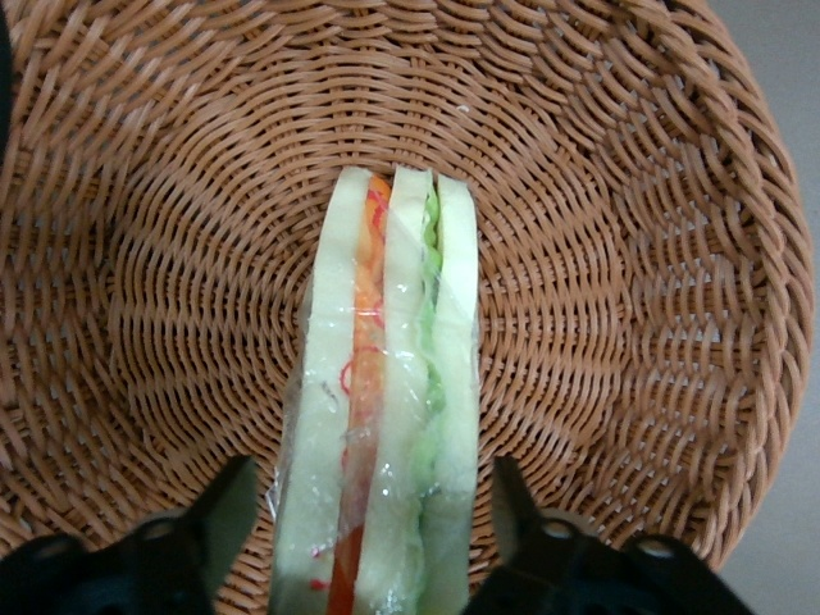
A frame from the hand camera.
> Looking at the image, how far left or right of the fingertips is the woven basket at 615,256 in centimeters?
right: 9.1 cm
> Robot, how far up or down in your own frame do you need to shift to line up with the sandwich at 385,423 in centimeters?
up: 3.2 cm
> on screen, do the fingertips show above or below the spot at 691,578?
above
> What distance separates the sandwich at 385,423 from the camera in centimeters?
12.1 cm
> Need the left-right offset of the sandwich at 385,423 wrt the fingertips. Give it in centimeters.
right: 0.5 cm
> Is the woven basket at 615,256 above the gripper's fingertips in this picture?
yes
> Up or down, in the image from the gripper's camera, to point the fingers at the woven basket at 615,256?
up
